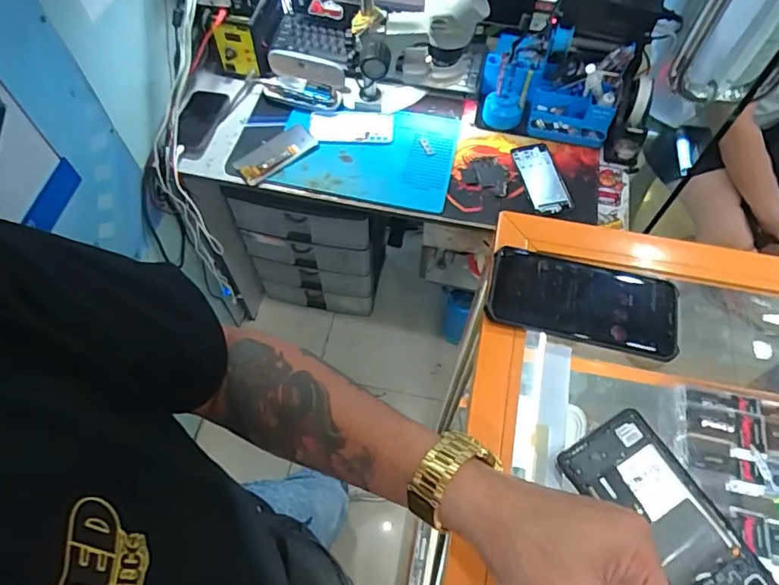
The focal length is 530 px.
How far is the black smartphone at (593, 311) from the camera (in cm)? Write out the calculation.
Opposite edges: (491, 282), (678, 323)
True span across the view: about 15.7 cm
Span in the image = sqrt((678 - 491)^2 + (323 - 282)^2) = 191 px
Distance from the camera = focal length * true span / span in the image = 530 * 15.7 / 191 = 43.6 cm
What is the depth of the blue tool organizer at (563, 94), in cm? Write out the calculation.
Opposite edges: (480, 70), (618, 95)
True span across the view: about 26.6 cm
Span in the image = sqrt((618 - 480)^2 + (95 - 70)^2) = 140 px
Distance from the camera = focal length * true span / span in the image = 530 * 26.6 / 140 = 100.7 cm
